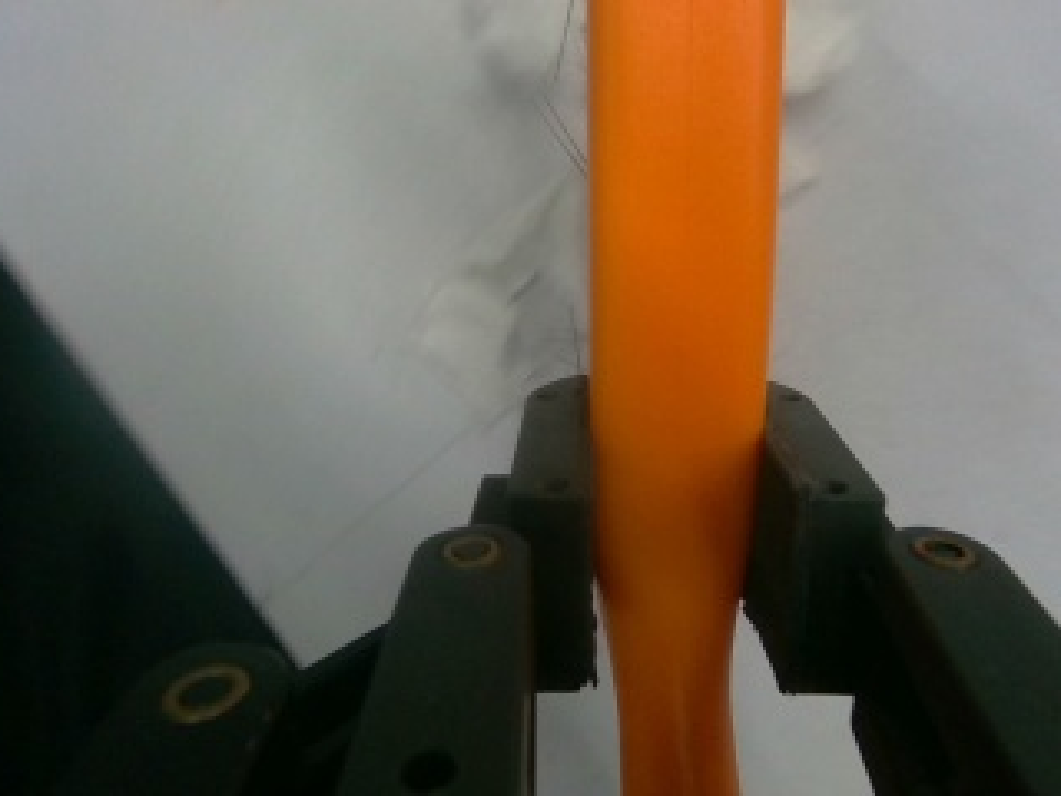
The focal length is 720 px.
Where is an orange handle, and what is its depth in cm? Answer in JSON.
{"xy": [684, 333], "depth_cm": 8.3}
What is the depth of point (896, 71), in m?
0.19
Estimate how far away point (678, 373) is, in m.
0.08
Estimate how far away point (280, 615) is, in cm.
18.5
